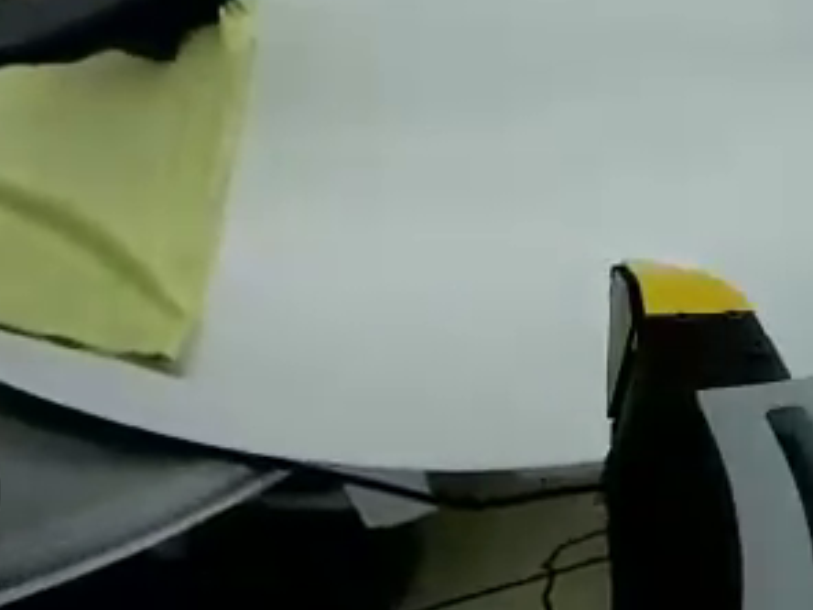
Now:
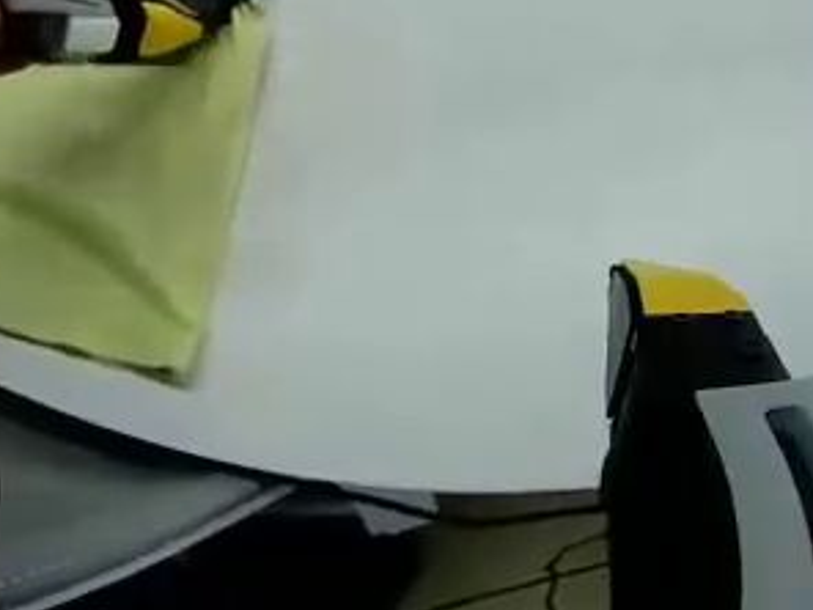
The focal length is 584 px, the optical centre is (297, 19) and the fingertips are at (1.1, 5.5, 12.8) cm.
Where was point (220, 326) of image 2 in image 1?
[212, 313]
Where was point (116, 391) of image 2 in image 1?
[109, 380]
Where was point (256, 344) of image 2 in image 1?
[249, 329]
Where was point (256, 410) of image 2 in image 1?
[250, 394]
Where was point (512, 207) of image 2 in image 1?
[498, 197]
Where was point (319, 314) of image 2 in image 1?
[309, 299]
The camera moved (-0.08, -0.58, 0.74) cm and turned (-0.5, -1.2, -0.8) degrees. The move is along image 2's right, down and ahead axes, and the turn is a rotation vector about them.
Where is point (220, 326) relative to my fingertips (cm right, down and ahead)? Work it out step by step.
In image 1: (212, 313)
Lens distortion: too large to triangulate
Depth by eye ≈ 22.8 cm
Right of the camera ≈ -3.3 cm
Down from the camera ≈ 13.4 cm
From the fingertips = (right, down, depth) - fingertips = (-3.3, 13.4, 22.8) - (1.1, 5.5, 12.8) = (-4.4, 7.9, 10.0) cm
Between the fingers? no
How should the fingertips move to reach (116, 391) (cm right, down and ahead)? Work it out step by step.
In image 1: (109, 380)
Lens distortion: too large to triangulate
Depth by eye ≈ 21.6 cm
Right of the camera ≈ -8.2 cm
Down from the camera ≈ 16.9 cm
From the fingertips = (right, down, depth) - fingertips = (-8.2, 16.9, 21.6) - (1.1, 5.5, 12.8) = (-9.3, 11.4, 8.8) cm
Between the fingers? no
